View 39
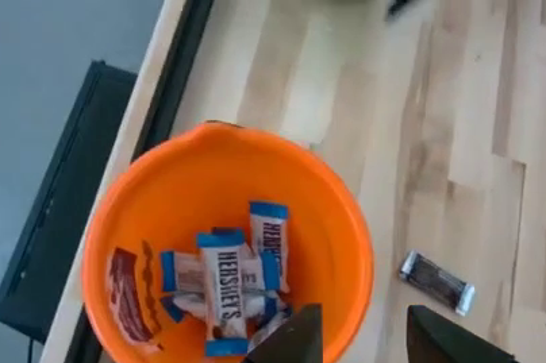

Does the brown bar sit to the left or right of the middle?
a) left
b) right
b) right
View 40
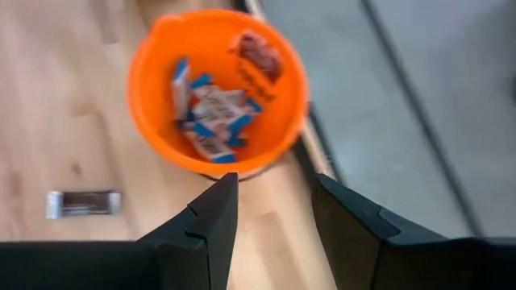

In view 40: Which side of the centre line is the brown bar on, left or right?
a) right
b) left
b) left
